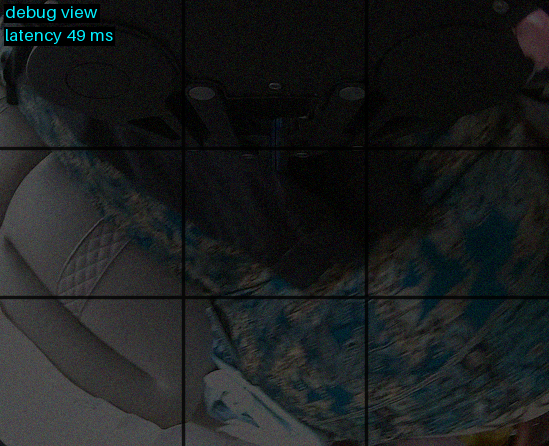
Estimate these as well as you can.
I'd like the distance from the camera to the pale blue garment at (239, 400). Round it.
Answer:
17 inches
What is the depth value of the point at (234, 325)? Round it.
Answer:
18 inches
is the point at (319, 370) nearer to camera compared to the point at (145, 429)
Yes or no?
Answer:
yes
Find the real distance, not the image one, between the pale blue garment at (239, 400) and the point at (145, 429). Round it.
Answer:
10 inches
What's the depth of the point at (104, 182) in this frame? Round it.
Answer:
15 inches
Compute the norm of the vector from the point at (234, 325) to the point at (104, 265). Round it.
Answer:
12 inches
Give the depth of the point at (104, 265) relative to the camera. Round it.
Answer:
17 inches
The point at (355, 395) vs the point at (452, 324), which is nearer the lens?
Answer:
the point at (452, 324)
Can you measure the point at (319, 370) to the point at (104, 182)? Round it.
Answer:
18 inches
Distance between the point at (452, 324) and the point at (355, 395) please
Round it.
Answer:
6 inches
